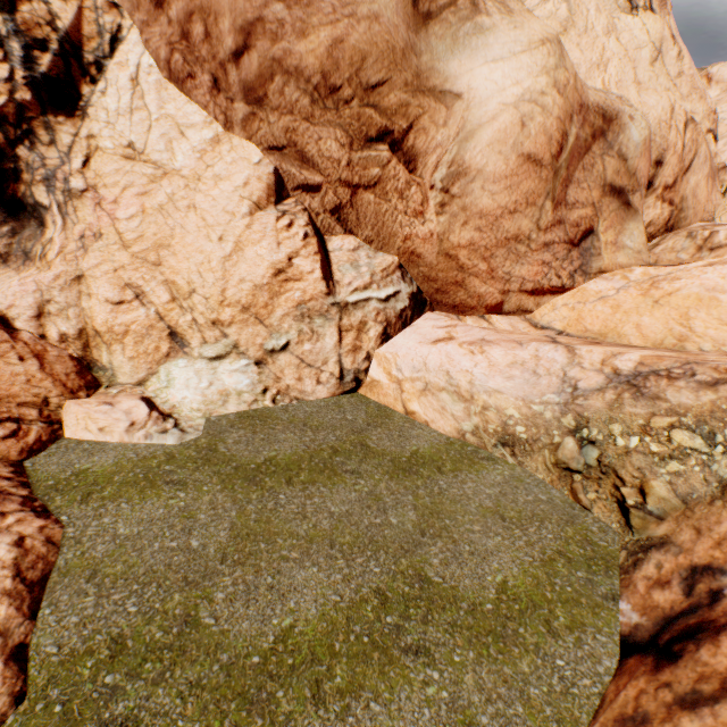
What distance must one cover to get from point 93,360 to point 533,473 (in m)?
9.77

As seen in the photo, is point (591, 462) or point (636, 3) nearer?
point (591, 462)

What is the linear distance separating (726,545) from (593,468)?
2182 millimetres

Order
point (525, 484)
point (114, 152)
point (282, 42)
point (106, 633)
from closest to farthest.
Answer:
point (106, 633), point (525, 484), point (282, 42), point (114, 152)

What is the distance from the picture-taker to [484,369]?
8.62 meters

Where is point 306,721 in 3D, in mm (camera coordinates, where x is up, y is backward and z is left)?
(-3510, -3561, 562)

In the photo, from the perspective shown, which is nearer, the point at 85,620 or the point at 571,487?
the point at 85,620

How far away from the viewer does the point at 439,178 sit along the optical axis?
9.62 metres

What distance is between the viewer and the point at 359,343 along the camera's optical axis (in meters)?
9.62

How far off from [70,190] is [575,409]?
1254 cm

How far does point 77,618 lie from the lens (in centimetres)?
402

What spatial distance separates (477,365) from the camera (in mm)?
8789

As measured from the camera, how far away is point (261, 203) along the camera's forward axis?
979 centimetres

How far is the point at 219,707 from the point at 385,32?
1280cm

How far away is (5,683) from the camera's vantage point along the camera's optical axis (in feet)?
11.2

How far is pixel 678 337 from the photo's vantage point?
8.34 m

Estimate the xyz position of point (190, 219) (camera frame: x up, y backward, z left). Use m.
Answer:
(3.69, -9.34, 4.45)

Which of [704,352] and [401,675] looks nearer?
[401,675]

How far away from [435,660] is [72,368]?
8.43m

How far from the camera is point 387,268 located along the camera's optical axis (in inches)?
416

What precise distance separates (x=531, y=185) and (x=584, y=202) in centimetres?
230

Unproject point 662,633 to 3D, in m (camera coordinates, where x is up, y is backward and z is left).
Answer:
(-3.11, -4.19, -3.45)

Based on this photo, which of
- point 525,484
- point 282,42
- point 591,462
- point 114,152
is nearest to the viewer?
point 591,462
